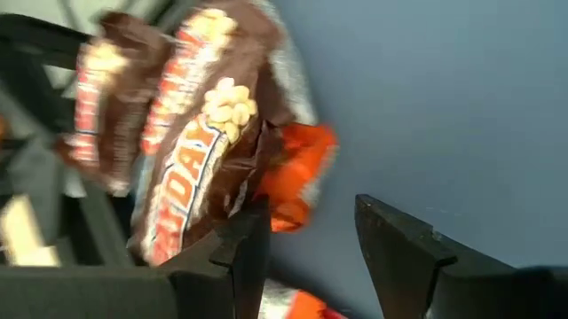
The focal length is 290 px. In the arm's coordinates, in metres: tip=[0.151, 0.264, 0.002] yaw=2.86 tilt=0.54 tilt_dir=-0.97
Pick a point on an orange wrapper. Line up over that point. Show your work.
Orange wrapper: pixel (290, 181)
Going straight down, the gripper lands at: (312, 212)
Offset right in the image ≈ -0.005 m
Offset up in the image ≈ 0.013 m
Image right, in the arm's axes = (cos(yaw), sin(yaw)) = (cos(2.86), sin(2.86)) = (-0.961, 0.278)
Image up, in the arm's axes = (-sin(yaw), cos(yaw)) = (-0.278, -0.961)
Move = offset right * image right + offset up * image up = -0.005 * (-0.961, 0.278) + 0.013 * (-0.278, -0.961) = (0.001, -0.014) m
Target = tip + move = (0.151, 0.264) + (0.001, -0.014) = (0.152, 0.250) m
Length of the move = sqrt(0.001^2 + (-0.014)^2) = 0.014 m
Already lined up (within 0.02 m)? 0.014 < 0.02, so yes
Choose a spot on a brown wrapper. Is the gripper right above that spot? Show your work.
Brown wrapper: pixel (122, 58)
Going straight down, the gripper lands at: (312, 212)
Offset right in the image ≈ -0.067 m
Offset up in the image ≈ 0.060 m
Image right, in the arm's axes = (cos(yaw), sin(yaw)) = (cos(2.86), sin(2.86)) = (-0.961, 0.278)
Image up, in the arm's axes = (-sin(yaw), cos(yaw)) = (-0.278, -0.961)
Move = offset right * image right + offset up * image up = -0.067 * (-0.961, 0.278) + 0.060 * (-0.278, -0.961) = (0.048, -0.076) m
Target = tip + move = (0.151, 0.264) + (0.048, -0.076) = (0.199, 0.188) m
Length of the move = sqrt(0.048^2 + (-0.076)^2) = 0.090 m
Lined up (within 0.02 m)? 0.090 >= 0.02, so no
